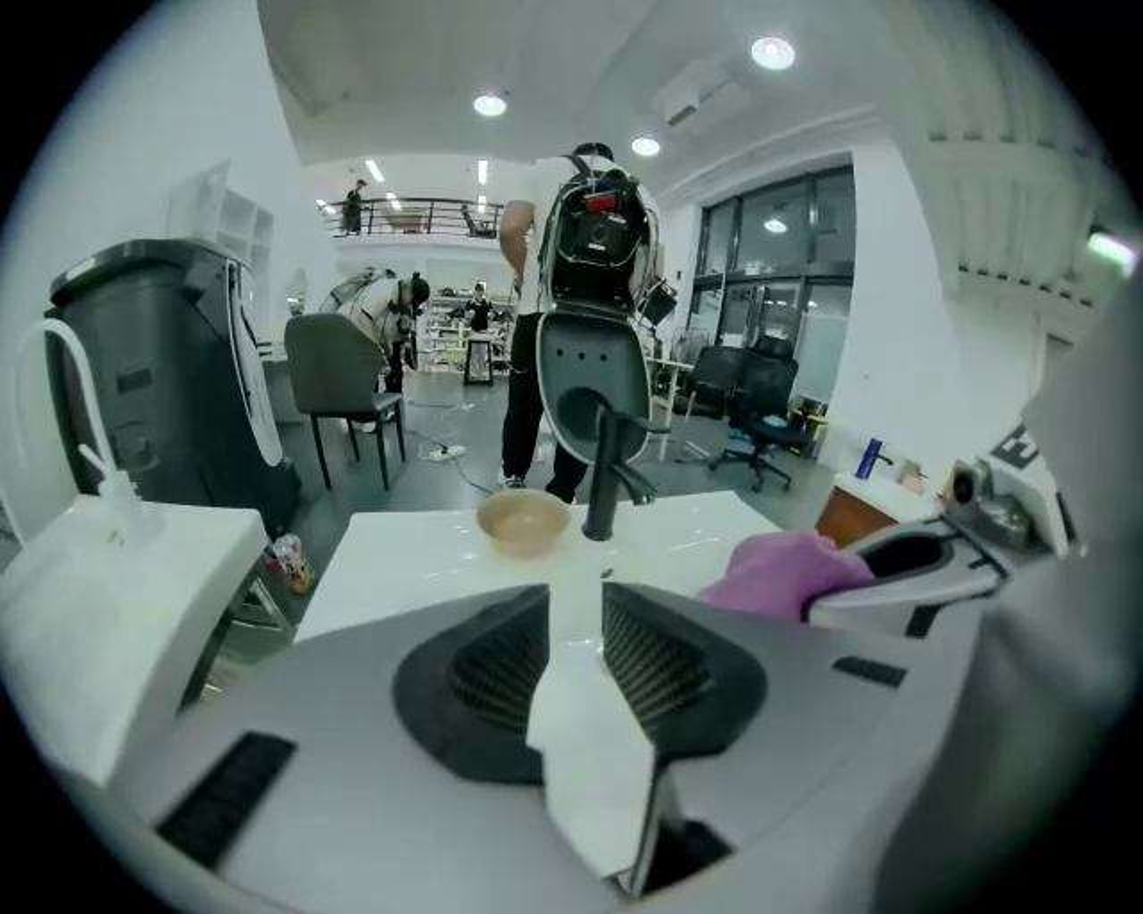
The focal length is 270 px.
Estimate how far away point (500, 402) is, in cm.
279.8
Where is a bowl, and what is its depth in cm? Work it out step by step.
Pixel: (527, 523)
Edges: (488, 499), (558, 542)
Apparent span = √((558 − 488)² + (542 − 499)²) = 82 px
Actual span ≈ 10.3 cm
Distance = focal length × actual span ÷ apparent span = 270 × 10.3 ÷ 82 = 33.9 cm
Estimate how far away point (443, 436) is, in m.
1.773
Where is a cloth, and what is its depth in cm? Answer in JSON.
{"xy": [786, 577], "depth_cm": 11.1}
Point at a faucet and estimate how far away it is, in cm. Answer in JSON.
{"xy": [604, 473], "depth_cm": 31.8}
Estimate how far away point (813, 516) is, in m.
1.379
